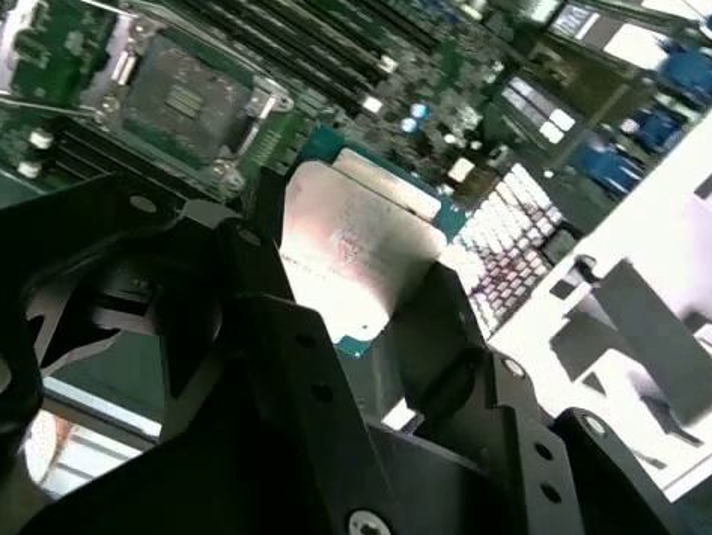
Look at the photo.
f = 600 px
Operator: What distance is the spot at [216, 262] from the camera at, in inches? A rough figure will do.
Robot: 4 in.
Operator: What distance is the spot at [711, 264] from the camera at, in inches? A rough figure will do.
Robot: 17 in.
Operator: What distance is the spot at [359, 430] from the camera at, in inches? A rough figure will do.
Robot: 3 in.
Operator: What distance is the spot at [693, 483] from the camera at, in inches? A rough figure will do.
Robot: 21 in.
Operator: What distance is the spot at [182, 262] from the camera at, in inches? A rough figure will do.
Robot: 4 in.
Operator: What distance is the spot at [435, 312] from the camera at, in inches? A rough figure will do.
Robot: 6 in.
